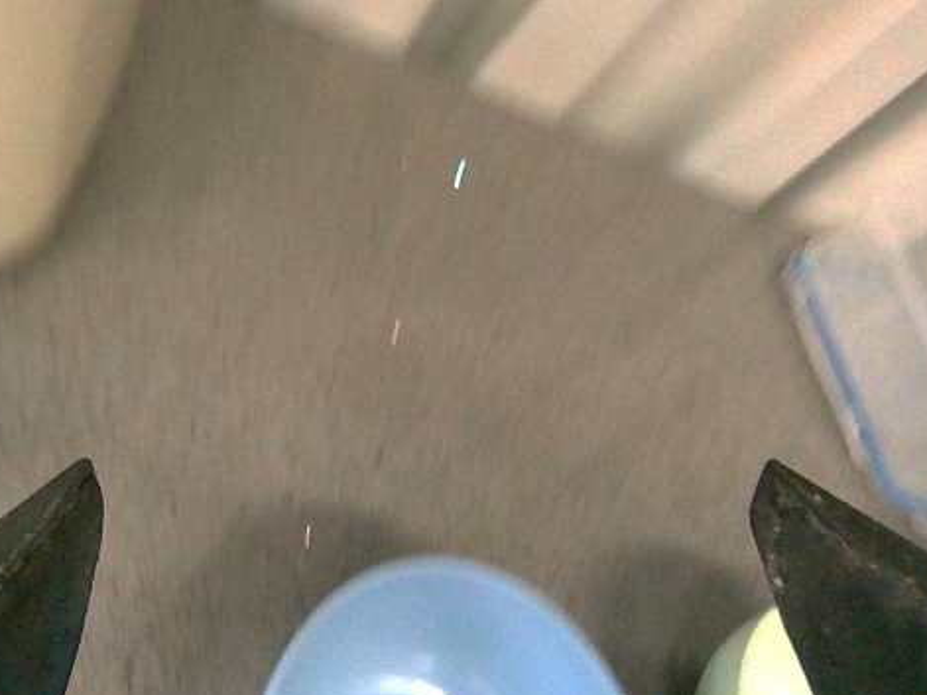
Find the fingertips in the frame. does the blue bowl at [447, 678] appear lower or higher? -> In the frame, the blue bowl at [447, 678] appears lower than the fingertips.
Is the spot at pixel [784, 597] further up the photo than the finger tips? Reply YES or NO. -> NO.
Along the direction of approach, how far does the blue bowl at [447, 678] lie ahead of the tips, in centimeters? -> Around 10 centimeters forward.
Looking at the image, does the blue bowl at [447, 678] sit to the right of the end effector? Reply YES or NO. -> YES
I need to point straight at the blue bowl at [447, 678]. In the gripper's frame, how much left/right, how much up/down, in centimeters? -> It's 3 centimeters right and 17 centimeters down in the gripper's frame.
